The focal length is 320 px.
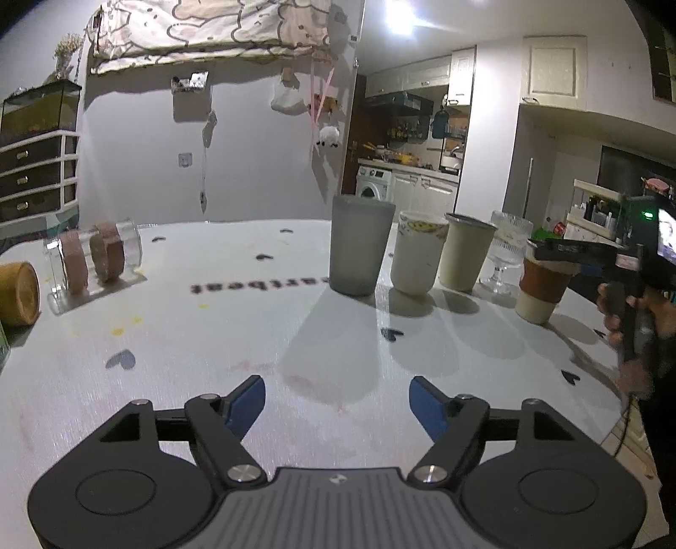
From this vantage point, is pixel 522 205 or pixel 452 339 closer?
pixel 452 339

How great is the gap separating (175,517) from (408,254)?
367 mm

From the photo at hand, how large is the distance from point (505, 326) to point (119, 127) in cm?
134.4

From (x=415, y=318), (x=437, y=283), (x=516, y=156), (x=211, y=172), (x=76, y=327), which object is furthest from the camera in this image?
(x=516, y=156)

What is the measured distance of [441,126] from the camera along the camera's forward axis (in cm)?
257.2

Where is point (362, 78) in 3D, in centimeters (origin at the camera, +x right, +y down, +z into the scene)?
(29.2, -261.0, 288.4)

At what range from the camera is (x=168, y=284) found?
350 mm

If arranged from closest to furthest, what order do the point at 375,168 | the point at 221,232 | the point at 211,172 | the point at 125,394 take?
1. the point at 125,394
2. the point at 221,232
3. the point at 211,172
4. the point at 375,168

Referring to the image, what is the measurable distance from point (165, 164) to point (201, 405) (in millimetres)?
1240

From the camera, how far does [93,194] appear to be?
904 mm

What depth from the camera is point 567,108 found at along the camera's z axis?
1060 mm

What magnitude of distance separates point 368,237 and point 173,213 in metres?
1.053

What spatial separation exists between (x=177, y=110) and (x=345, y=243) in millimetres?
1068

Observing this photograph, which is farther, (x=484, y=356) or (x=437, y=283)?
(x=437, y=283)

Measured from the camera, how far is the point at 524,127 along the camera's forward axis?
1441 mm

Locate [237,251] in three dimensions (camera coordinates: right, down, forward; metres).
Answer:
(-0.160, -0.092, 0.482)

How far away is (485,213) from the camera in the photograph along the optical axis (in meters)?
1.795

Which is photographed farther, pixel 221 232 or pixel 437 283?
pixel 221 232

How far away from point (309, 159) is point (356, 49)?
566mm

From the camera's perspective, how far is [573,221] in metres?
1.311

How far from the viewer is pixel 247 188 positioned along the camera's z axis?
1174 millimetres

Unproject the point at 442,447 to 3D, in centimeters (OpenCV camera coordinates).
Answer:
(2.6, 3.4, 6.9)

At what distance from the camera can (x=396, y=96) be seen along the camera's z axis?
2.516m
